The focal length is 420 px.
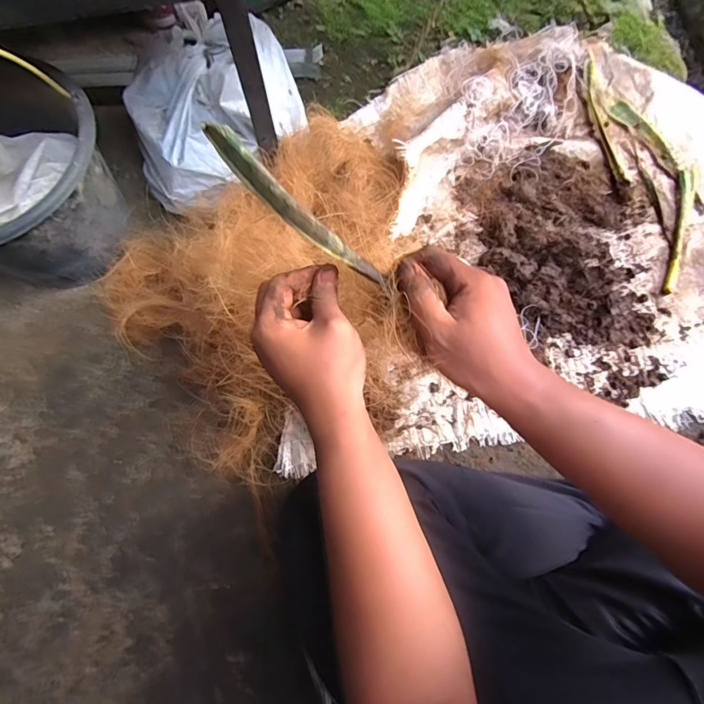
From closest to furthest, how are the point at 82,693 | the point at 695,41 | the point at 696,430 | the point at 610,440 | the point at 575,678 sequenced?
the point at 610,440
the point at 575,678
the point at 82,693
the point at 696,430
the point at 695,41

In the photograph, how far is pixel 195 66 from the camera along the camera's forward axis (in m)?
0.584

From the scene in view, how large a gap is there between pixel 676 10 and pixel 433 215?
2.610 ft

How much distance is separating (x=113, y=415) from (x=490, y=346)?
0.533 metres

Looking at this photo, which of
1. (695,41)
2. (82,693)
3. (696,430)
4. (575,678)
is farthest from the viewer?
(695,41)

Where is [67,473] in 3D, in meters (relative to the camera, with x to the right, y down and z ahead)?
(-0.386, 0.165, 0.565)

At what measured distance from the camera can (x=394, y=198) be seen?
62.6 cm

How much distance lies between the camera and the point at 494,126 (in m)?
0.706

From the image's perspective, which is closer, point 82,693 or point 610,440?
point 610,440

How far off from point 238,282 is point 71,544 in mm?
418

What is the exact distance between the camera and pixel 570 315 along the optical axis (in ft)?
2.000

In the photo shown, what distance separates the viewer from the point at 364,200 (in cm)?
61.1

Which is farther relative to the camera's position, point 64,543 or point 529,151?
point 529,151

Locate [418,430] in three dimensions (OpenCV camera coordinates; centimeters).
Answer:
(9.2, 11.0, 58.2)

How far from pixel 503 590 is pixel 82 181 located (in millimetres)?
662

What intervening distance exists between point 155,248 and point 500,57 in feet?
2.163

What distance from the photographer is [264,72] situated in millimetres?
617

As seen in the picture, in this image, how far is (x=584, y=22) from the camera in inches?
30.93

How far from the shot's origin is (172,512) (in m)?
0.555

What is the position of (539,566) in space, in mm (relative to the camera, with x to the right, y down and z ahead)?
(193, 221, 428)

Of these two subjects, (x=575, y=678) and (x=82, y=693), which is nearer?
(x=575, y=678)

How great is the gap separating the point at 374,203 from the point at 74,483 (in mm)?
574

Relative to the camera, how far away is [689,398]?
587 millimetres
